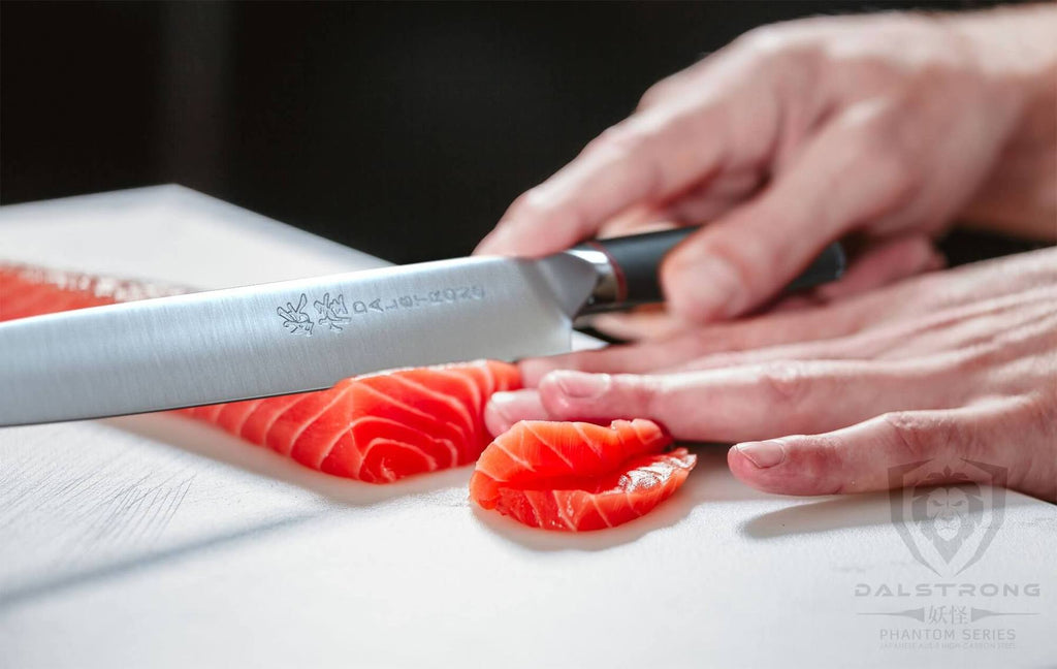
What's the camera's distance to the knife handle at x=647, y=258?
Answer:
around 44.6 cm
